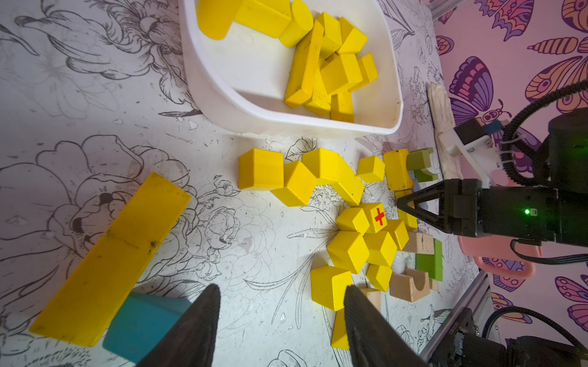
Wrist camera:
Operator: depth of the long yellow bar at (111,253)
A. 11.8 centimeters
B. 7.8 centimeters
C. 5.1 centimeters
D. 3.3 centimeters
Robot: A.
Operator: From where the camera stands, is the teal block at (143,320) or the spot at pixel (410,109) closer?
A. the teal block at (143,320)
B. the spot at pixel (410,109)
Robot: A.
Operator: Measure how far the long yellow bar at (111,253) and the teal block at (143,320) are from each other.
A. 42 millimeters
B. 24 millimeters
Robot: A.
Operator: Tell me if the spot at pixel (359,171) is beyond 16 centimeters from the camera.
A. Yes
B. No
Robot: A.
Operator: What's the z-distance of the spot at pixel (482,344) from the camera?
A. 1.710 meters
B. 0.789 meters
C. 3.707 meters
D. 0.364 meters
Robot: D.
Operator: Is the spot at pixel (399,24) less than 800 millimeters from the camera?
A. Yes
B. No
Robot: A.
